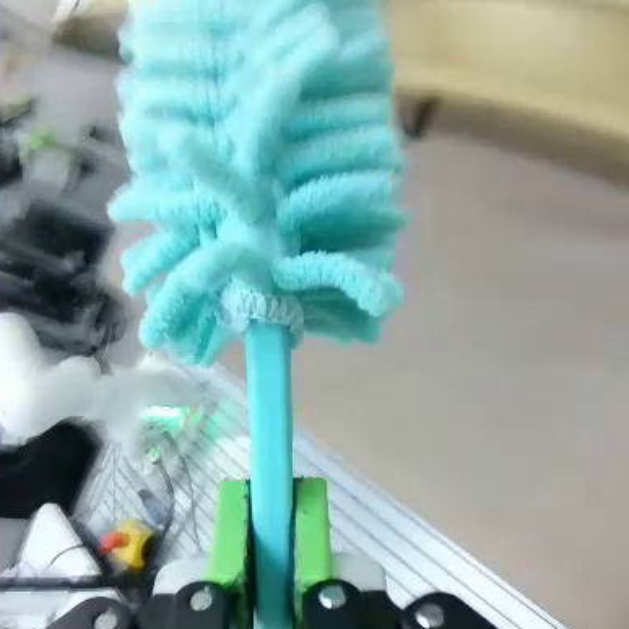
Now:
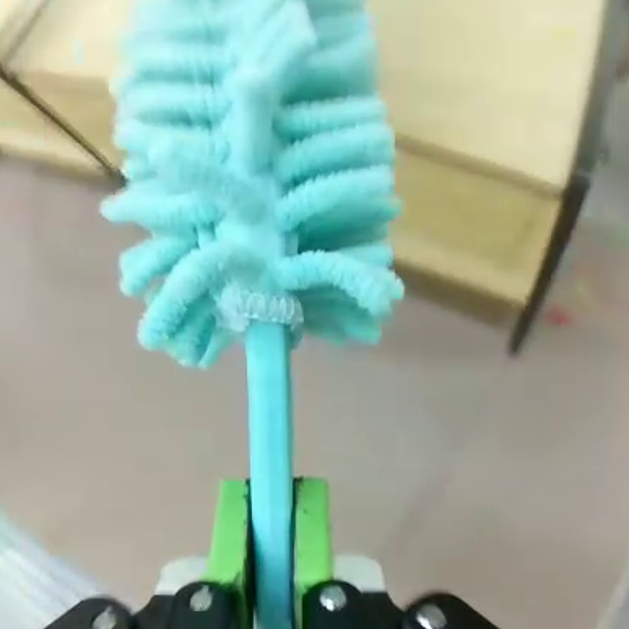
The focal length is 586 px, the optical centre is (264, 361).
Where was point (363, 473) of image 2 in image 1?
[564, 339]
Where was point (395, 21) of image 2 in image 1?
out of view
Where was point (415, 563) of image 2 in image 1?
[606, 426]
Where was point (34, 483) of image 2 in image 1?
hidden
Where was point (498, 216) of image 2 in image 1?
out of view
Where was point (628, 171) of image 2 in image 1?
out of view
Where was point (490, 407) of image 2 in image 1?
out of view
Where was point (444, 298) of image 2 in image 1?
out of view
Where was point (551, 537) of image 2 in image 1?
out of view
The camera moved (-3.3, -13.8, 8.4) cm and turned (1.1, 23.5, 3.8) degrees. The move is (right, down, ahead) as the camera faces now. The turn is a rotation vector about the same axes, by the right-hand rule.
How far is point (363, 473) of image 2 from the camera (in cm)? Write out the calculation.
Match in image 1: (564, 339)
Lens distortion: too large to triangulate
Depth by eye ≈ 57.7 cm
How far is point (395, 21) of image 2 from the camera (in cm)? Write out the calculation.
Match in image 1: out of view, so can't triangulate
Depth by eye ≈ 28.1 cm
